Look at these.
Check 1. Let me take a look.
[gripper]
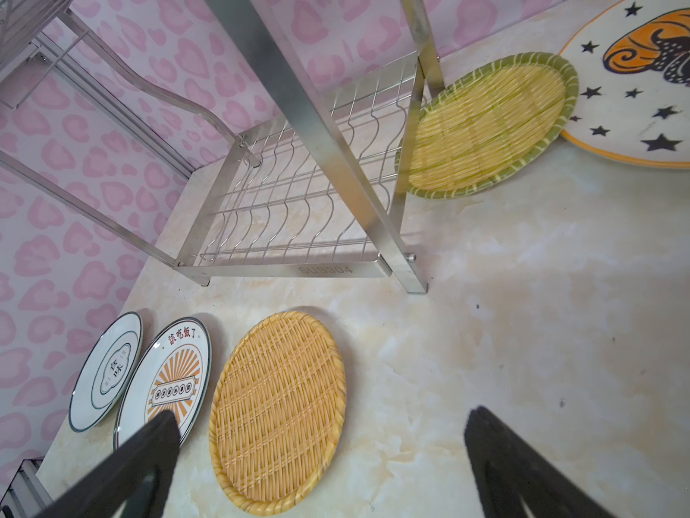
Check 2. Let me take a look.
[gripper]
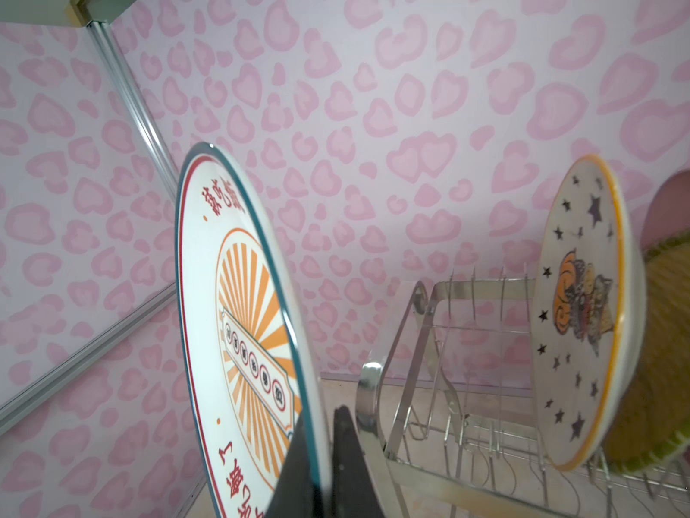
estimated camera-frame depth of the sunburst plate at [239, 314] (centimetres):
16.4
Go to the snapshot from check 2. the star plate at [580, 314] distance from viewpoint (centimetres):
25.0
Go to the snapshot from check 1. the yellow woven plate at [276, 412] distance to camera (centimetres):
30.1
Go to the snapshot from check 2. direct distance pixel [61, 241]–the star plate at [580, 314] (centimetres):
78.6
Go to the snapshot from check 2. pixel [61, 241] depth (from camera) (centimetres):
51.1
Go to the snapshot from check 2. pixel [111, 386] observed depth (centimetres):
56.8
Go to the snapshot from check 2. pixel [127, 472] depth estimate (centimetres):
58.1
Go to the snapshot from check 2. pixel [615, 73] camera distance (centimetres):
42.2
